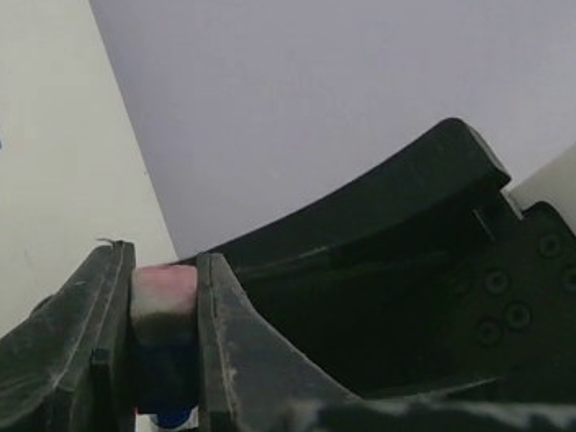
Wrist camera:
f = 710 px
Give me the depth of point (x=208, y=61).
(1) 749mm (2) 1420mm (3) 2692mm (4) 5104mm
(1) 749mm
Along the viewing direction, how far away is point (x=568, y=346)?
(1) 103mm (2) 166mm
(2) 166mm
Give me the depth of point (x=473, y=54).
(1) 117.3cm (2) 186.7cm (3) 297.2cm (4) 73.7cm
(4) 73.7cm
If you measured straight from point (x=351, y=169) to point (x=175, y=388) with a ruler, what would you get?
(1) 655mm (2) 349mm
(1) 655mm
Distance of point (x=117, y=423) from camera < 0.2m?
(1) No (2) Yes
(2) Yes
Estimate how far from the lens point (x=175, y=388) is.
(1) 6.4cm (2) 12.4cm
(2) 12.4cm
